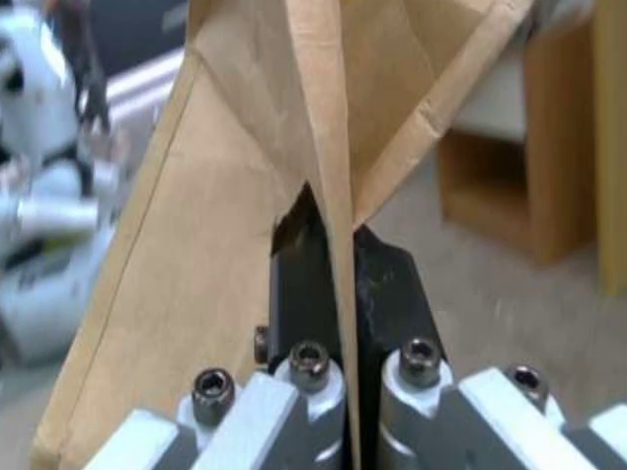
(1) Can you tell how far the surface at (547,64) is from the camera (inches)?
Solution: 46.3 in
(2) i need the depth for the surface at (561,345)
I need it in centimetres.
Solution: 107.7 cm
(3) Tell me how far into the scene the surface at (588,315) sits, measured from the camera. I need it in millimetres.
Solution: 1124 mm
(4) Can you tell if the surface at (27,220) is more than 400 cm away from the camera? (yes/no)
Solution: No
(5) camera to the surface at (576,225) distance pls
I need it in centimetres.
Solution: 130.3 cm
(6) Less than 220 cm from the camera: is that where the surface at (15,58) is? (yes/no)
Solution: Yes
